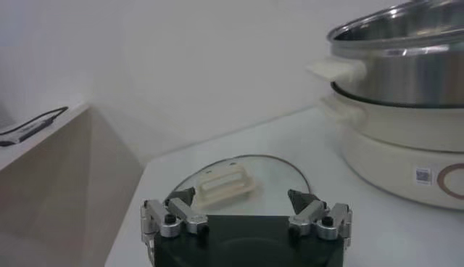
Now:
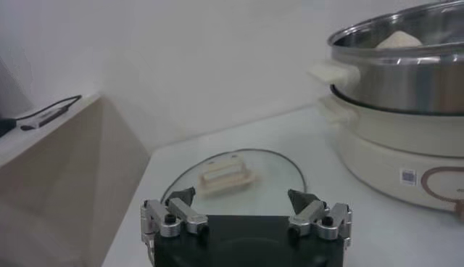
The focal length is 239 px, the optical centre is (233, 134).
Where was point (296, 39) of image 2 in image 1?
[290, 40]
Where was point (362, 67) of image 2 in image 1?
[367, 61]
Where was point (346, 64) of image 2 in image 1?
[350, 59]
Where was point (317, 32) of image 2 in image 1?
[311, 32]
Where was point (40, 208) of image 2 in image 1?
[28, 229]
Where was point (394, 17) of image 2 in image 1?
[392, 12]
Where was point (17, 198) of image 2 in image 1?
[1, 219]
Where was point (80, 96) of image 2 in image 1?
[67, 108]
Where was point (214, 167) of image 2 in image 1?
[212, 176]
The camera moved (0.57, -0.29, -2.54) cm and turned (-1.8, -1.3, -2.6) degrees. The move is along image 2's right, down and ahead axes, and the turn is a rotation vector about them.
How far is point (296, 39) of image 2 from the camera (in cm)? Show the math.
Match in image 1: (290, 40)
Lens distortion: small
With the camera's turn undone = (290, 40) rotated by (1.8, 1.3, 2.6) degrees = (301, 34)
Disparity in x = 301 − 296 = 5 px, too small to triangulate
Estimated depth ≈ 59.7 cm
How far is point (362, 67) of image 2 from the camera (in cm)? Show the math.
Match in image 1: (367, 61)
Lens distortion: small
With the camera's turn undone = (367, 61) rotated by (1.8, 1.3, 2.6) degrees = (379, 58)
Disparity in x = 379 − 362 = 17 px
Pixels from centre = 379 − 233 = 146 px
Depth = (focal length × move right − pixels from centre × move ahead) ÷ disparity = (239 × 0.57 − 146 × (-2.54)) ÷ 17 = (136.23 − (-370.84)) ÷ 17 = 507.07 ÷ 17 = 29.8 cm
